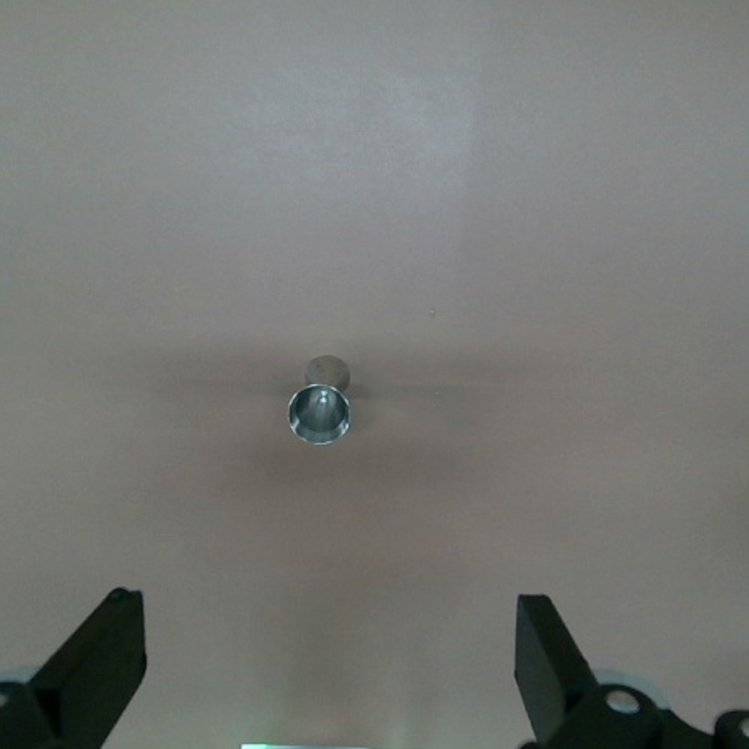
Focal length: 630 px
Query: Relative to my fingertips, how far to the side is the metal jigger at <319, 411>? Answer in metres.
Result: Approximately 0.033 metres left.
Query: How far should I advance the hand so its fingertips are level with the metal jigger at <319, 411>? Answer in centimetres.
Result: The metal jigger at <319, 411> is 33.4 centimetres ahead.
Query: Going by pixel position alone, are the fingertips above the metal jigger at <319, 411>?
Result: No.
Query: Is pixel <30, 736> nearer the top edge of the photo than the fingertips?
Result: No.
